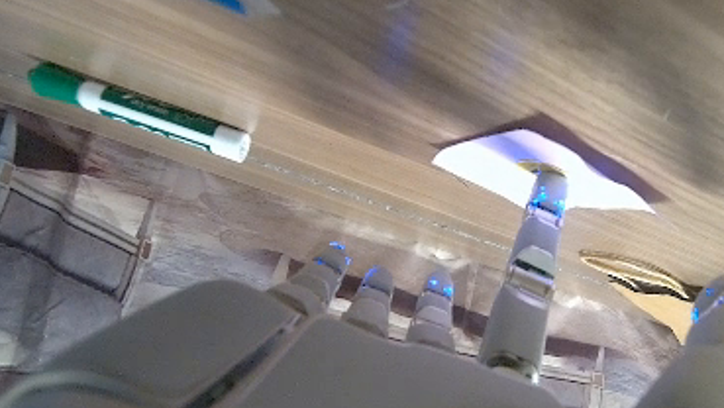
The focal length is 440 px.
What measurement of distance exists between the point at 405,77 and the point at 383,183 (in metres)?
0.181

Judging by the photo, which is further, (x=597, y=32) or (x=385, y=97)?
(x=385, y=97)

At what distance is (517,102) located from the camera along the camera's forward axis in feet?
0.409

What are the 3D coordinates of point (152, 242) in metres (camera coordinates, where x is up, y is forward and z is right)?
(-0.051, 0.667, -0.264)

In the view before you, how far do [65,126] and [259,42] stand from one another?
1.956ft

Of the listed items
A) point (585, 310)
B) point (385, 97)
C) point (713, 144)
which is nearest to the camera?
point (713, 144)

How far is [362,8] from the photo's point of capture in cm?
11.3

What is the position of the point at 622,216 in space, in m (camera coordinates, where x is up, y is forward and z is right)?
(-0.005, 0.190, 0.127)

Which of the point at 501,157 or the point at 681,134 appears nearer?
the point at 681,134

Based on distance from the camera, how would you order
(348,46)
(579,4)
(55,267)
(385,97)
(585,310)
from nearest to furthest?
(579,4) < (348,46) < (385,97) < (55,267) < (585,310)

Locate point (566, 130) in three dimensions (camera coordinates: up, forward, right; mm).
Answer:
(22, 128, 64)

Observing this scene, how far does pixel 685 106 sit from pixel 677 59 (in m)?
0.019

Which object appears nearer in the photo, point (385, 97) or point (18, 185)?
point (385, 97)

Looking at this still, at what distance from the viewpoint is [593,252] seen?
28.8 centimetres

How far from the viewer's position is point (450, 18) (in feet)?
0.331

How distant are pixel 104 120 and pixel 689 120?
526 millimetres

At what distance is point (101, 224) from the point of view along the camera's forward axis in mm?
659

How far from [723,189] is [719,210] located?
24 mm

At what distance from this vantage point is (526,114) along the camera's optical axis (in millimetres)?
129

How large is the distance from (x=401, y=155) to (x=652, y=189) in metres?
0.122

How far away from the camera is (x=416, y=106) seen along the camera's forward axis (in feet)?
0.521

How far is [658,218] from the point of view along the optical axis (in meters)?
0.173

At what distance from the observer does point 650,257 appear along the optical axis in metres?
0.246
